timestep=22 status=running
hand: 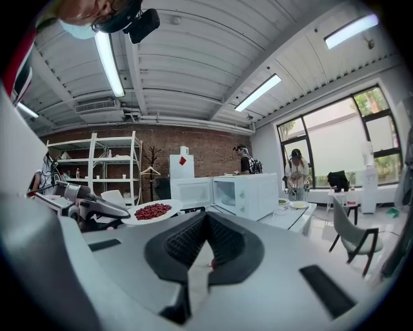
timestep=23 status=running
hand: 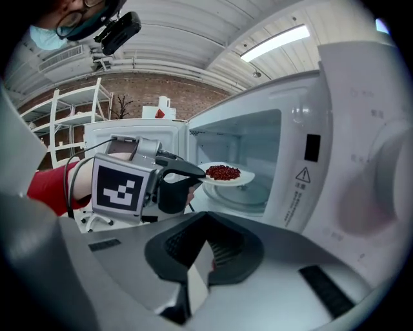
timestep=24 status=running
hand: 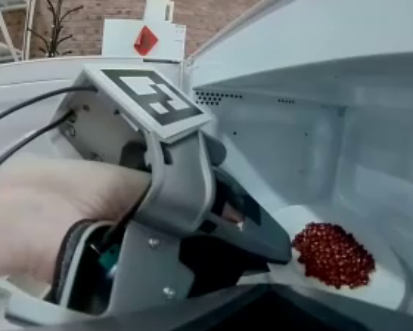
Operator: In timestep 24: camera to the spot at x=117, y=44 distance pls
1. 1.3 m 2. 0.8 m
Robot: 1
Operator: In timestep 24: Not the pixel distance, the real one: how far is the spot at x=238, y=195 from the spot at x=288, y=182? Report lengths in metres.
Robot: 0.2 m.
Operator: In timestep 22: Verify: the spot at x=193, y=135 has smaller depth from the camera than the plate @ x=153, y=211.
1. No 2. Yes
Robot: 1
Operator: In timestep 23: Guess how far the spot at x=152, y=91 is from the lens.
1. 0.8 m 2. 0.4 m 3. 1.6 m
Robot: 3
